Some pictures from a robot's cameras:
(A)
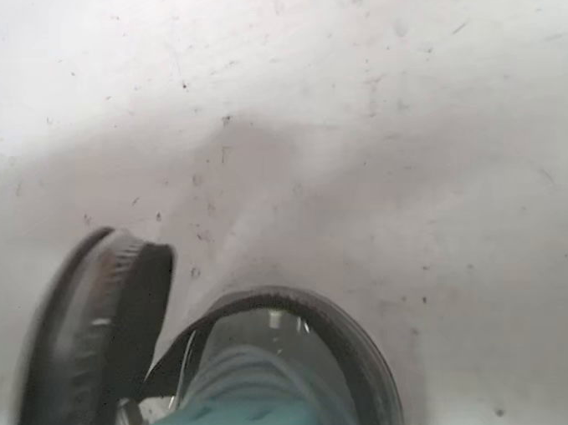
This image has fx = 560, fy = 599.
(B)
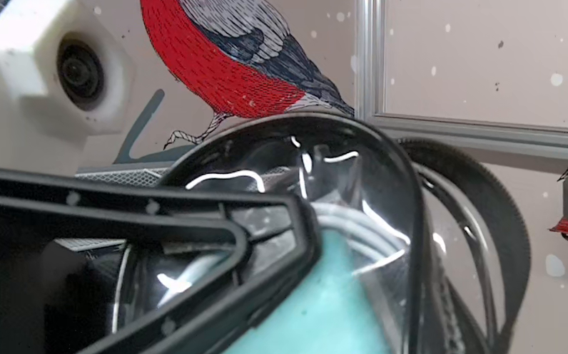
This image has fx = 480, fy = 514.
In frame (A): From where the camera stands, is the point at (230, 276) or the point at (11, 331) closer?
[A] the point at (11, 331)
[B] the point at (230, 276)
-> [B] the point at (230, 276)
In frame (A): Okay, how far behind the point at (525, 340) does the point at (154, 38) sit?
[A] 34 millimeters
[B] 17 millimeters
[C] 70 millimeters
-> [C] 70 millimeters
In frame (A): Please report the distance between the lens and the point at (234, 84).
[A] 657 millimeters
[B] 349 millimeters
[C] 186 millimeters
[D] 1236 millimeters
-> [C] 186 millimeters
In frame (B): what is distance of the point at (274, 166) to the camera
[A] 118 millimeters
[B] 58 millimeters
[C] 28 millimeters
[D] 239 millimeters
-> [A] 118 millimeters
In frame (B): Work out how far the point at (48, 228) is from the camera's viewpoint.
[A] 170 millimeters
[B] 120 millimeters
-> [B] 120 millimeters
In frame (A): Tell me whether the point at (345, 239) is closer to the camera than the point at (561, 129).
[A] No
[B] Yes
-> [A] No
